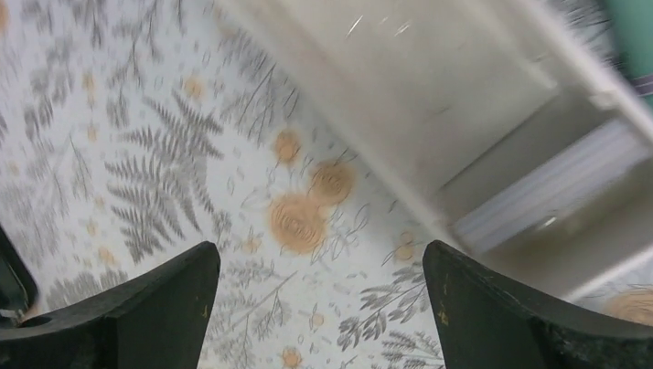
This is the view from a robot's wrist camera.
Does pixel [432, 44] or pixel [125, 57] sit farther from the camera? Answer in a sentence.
Pixel [125, 57] is the more distant one.
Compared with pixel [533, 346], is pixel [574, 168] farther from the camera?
Yep.
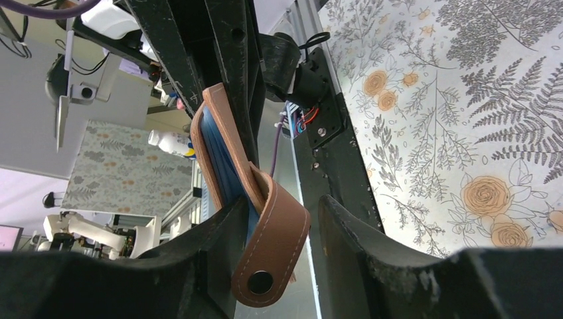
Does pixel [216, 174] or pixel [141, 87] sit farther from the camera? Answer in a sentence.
Pixel [141, 87] is the more distant one.
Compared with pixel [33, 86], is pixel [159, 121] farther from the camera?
Yep.
